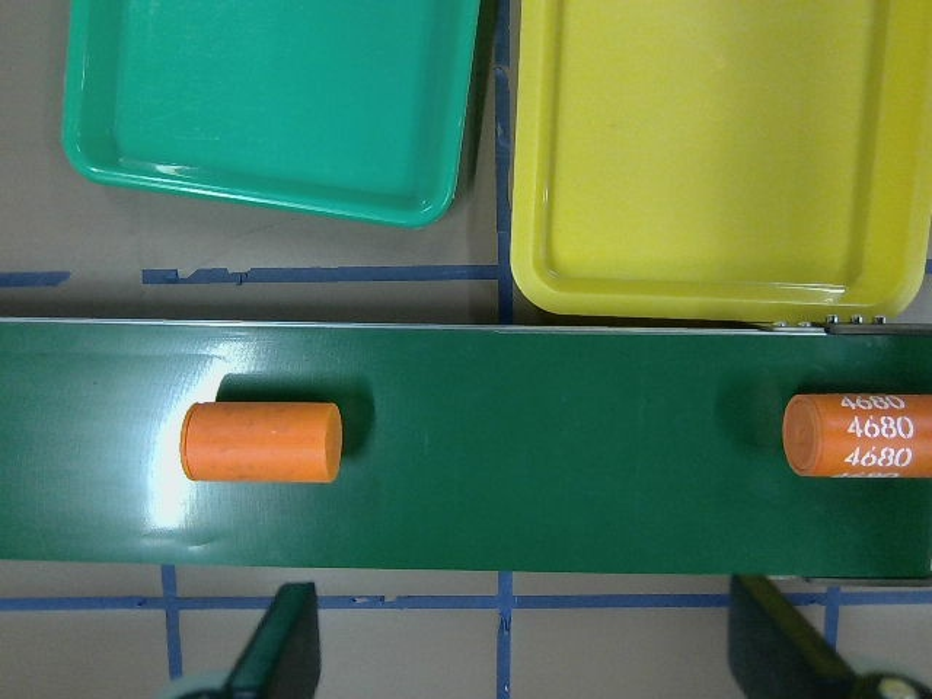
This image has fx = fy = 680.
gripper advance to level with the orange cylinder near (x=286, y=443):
21 cm
